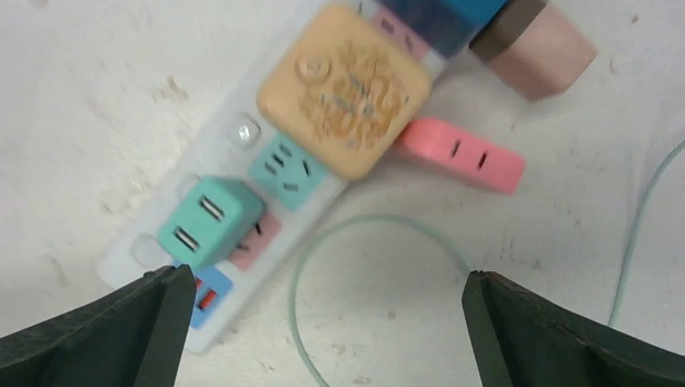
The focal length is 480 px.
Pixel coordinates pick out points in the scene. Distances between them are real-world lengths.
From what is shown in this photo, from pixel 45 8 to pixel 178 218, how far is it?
178mm

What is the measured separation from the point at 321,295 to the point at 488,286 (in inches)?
6.81

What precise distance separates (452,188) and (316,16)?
134 millimetres

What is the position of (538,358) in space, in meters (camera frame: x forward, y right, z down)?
(0.096, 0.040, 0.033)

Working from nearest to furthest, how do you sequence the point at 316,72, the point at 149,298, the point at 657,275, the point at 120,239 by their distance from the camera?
the point at 149,298 → the point at 316,72 → the point at 120,239 → the point at 657,275

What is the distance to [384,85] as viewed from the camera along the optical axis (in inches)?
7.75

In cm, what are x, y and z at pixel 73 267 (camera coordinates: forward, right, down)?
(29.3, -16.6, 4.6)

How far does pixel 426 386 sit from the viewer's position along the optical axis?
288 mm

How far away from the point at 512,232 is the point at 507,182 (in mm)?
86

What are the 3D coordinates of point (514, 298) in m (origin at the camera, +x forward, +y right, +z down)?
(0.111, 0.040, 0.024)

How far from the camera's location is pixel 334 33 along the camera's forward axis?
19.5cm

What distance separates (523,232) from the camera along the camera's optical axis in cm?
28.5

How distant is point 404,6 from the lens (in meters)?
0.23

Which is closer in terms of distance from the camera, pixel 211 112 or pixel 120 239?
pixel 120 239

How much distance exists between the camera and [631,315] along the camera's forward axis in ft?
0.93

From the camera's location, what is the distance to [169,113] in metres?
0.29

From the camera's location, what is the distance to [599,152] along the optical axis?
0.927 ft

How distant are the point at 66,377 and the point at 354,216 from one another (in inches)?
8.51

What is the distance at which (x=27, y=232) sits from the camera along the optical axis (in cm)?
29.3

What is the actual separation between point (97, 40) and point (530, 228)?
28.1cm

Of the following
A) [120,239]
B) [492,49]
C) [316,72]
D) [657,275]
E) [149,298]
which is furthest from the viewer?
[657,275]

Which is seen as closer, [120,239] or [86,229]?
[120,239]

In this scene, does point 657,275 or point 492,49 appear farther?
point 657,275
